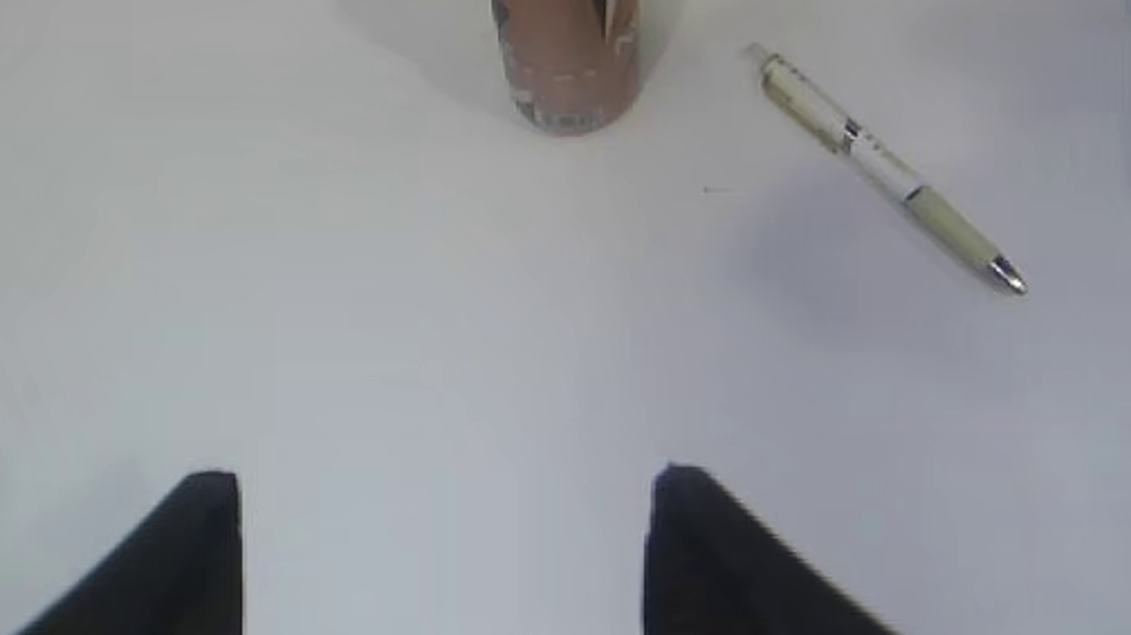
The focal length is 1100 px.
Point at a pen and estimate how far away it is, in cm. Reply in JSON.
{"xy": [791, 90], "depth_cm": 47.0}
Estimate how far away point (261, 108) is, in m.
0.529
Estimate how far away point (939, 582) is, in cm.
40.1
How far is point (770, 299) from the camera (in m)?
0.448
